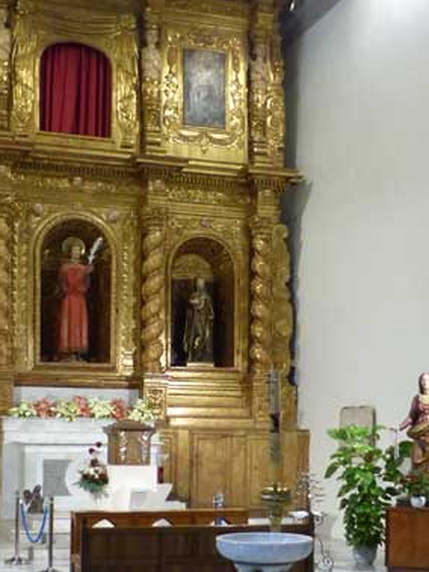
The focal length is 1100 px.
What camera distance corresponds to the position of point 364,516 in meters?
12.3

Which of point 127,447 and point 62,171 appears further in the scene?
point 62,171

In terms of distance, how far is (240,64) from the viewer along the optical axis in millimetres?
18007

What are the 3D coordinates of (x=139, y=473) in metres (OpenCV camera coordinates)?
(-0.90, 2.26, 13.19)

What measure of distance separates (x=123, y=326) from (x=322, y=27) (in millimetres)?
5624

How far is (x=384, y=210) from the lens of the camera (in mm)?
14798

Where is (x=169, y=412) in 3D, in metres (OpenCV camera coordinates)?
(-0.68, 1.94, 16.74)

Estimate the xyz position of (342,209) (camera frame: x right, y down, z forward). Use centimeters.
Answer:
(188, -114, 1628)

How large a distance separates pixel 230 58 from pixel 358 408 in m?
6.48

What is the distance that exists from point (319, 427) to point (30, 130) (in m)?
6.26

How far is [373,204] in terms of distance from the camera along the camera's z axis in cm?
1514

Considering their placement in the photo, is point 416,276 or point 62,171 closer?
point 416,276

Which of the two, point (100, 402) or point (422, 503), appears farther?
point (100, 402)

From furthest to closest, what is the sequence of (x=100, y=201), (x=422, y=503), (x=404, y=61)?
(x=100, y=201) → (x=404, y=61) → (x=422, y=503)

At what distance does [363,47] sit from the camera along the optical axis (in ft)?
51.4

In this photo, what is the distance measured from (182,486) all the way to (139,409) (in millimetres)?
1432

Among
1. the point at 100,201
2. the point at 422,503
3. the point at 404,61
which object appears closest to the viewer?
the point at 422,503

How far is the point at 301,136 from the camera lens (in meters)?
18.1

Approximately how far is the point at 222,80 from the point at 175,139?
1.32 meters

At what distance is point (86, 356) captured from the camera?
671 inches

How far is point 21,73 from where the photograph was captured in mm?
16700

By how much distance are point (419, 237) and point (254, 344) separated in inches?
171

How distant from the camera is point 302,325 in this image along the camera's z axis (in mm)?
17620
